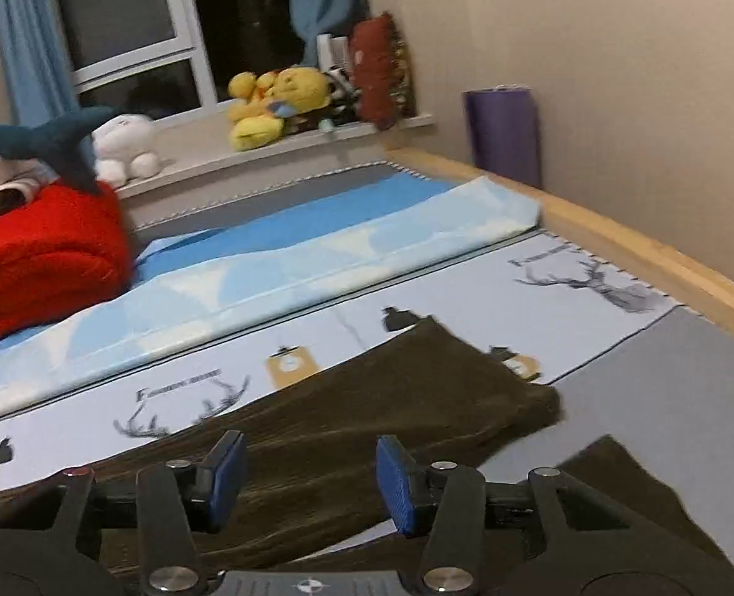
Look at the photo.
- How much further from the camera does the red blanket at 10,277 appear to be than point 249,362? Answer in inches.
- 4.4 inches
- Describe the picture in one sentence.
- A robot gripper faces a bed spread with brown, white and blue cloths, with stuffed toys on the windowsill behind it.
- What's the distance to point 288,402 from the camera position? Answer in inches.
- 20.6 inches
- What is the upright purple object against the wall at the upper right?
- A rolled-up purple mat
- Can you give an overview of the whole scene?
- The view is over a bed beside a window, with a brown cloth in front, a white cover with deer-head prints, and blue bedding farther back. A bundled red blanket sits at the left, and plush toys line the windowsill near a blue curtain. Black gripper fingers with blue pads show along the bottom edge, and it is dark outside.
